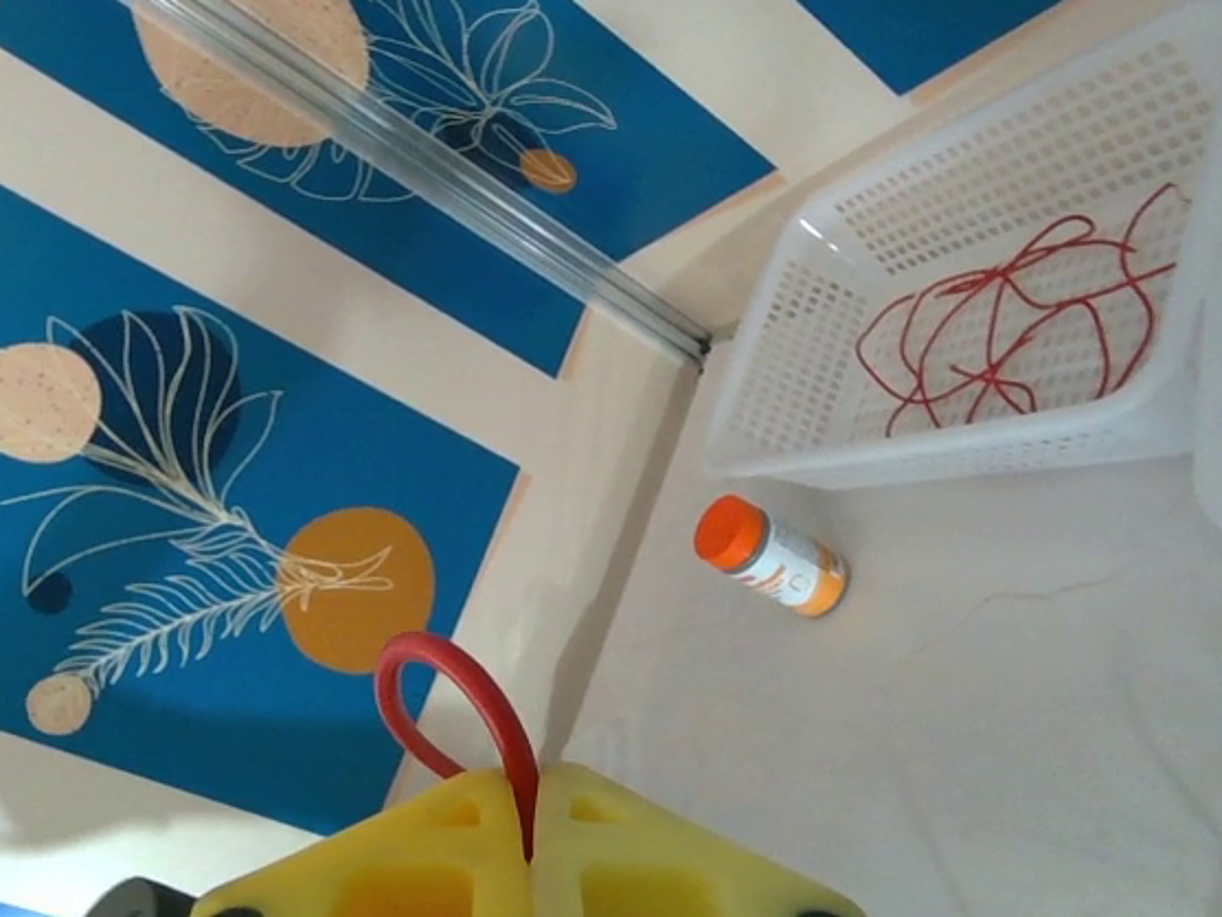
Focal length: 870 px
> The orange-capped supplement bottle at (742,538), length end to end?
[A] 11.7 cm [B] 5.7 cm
[A] 11.7 cm
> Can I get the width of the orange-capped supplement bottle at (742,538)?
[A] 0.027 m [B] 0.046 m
[B] 0.046 m
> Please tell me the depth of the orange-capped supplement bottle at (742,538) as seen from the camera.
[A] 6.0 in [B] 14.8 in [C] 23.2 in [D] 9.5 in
[C] 23.2 in
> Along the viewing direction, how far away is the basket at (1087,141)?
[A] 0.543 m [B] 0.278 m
[A] 0.543 m
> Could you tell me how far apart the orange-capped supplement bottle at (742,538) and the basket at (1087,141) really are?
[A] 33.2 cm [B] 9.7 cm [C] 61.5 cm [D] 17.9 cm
[A] 33.2 cm
